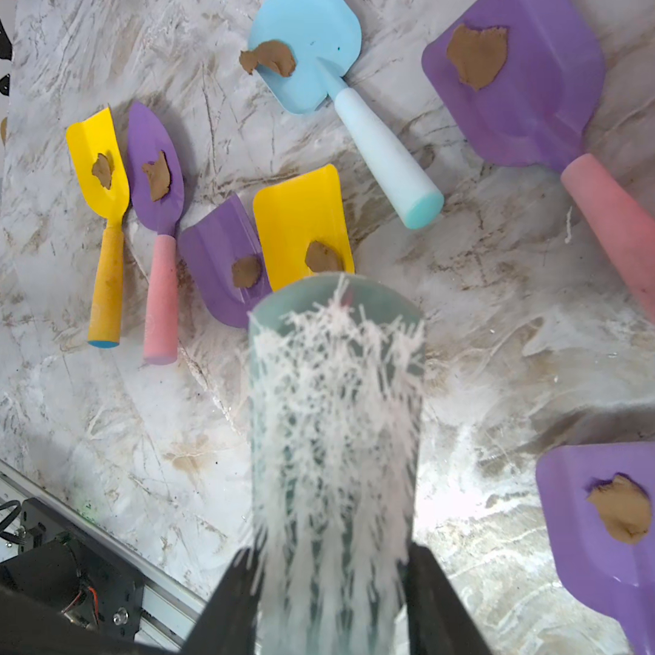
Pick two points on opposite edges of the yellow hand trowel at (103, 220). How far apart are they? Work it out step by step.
True size ≈ 20.2 cm
Edges: (93, 116), (117, 345)
Size in pixels = sqrt((117 - 93)^2 + (345 - 116)^2) = 230 px
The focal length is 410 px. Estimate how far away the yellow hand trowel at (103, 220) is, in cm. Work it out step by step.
Distance from the camera = focal length * true size / size in pixels = 410 * 20.2 / 230 = 36.0 cm
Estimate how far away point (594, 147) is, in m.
0.211
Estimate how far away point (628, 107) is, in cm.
20.4
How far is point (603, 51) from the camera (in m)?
0.209
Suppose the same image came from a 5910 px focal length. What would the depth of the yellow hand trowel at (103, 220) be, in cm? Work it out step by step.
Distance from the camera = focal length * true size / size in pixels = 5910 * 20.2 / 230 = 519.1 cm
